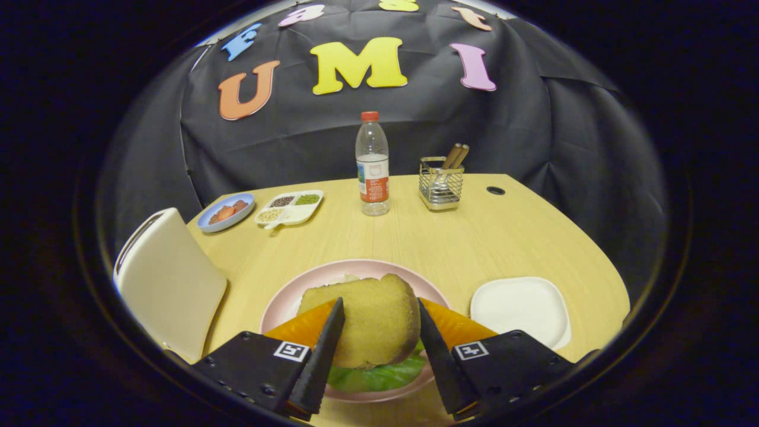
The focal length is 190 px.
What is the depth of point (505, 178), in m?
0.59
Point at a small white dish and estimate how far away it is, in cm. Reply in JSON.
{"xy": [517, 303], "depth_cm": 18.1}
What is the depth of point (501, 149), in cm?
68.5
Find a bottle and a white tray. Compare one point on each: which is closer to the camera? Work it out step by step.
Bottle: pixel (372, 153), depth ≈ 33.9 cm
White tray: pixel (296, 212), depth ≈ 42.0 cm
Depths: 33.9 < 42.0
Closer to the camera: bottle
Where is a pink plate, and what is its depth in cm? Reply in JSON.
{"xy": [280, 310], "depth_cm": 18.3}
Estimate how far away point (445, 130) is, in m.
0.67
